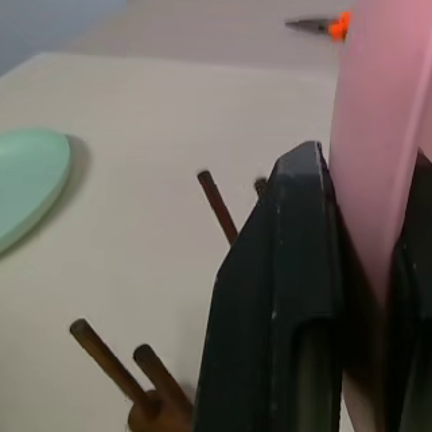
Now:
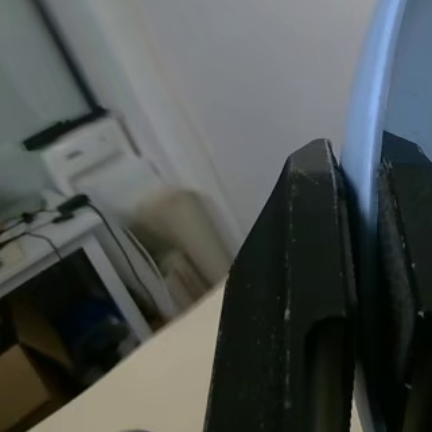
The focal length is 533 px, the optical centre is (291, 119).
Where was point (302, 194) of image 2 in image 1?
on the gripper
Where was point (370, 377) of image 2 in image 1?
on the gripper
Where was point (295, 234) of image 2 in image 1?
on the gripper
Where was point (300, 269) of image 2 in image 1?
on the gripper
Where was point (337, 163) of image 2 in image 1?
on the gripper
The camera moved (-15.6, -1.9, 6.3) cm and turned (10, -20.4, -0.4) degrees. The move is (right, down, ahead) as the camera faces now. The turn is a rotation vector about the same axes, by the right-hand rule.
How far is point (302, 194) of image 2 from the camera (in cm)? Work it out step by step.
In image 1: it moves with the camera, so can't triangulate
Estimated depth ≈ 7.1 cm
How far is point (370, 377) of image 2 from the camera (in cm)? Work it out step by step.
In image 1: it moves with the camera, so can't triangulate
Estimated depth ≈ 7.0 cm
